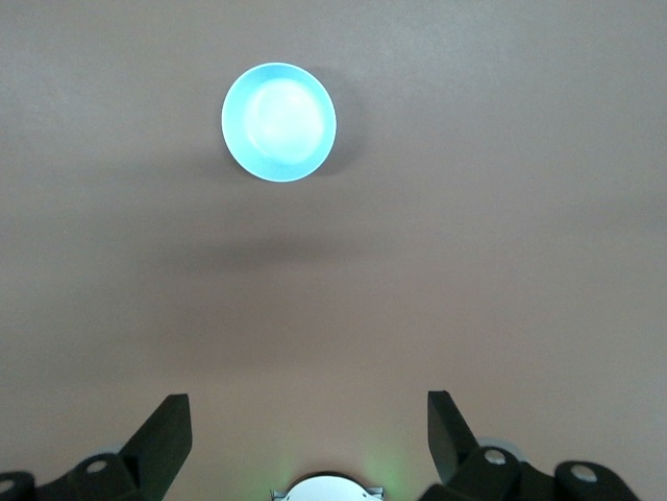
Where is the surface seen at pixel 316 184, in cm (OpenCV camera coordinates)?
(-2.4, -8.1, 48.2)

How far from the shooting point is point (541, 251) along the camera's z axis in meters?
0.504

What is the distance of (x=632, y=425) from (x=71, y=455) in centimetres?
86.9

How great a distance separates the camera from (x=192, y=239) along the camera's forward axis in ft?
1.665

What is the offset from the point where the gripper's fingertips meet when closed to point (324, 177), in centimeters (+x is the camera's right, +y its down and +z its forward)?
(-0.3, -14.7, 31.5)

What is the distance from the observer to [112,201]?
0.493m

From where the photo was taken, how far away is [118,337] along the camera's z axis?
0.560 m

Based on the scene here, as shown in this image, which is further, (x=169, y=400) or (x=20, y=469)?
(x=20, y=469)

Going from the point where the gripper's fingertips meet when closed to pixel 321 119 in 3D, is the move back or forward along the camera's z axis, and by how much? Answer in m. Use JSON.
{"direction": "forward", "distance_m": 0.280}

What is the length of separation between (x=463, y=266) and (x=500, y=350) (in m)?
0.141

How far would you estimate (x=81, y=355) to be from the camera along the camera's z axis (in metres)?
0.572

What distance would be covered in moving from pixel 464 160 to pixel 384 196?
10.1 centimetres

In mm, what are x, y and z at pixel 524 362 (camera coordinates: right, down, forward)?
(264, 155, 562)

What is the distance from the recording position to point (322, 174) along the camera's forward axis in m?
0.478

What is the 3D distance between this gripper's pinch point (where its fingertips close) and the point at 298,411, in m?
0.472

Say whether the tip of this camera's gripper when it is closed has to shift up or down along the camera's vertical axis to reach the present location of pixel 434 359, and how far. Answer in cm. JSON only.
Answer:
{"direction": "down", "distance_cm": 9.0}

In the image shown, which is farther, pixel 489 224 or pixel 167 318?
pixel 167 318

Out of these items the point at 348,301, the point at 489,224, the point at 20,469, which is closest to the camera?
the point at 489,224

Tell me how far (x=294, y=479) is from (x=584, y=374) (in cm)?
46.9

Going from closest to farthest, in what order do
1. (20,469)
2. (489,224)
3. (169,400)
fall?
(169,400) → (489,224) → (20,469)

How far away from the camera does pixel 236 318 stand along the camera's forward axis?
54.6cm

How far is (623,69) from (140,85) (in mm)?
528

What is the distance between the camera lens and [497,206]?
19.10 inches

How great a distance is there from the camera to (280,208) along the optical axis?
1.614 feet

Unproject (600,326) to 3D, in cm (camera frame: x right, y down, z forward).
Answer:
(35.7, 10.0, 53.9)

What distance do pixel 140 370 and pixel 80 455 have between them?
0.210 m

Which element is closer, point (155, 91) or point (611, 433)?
point (155, 91)
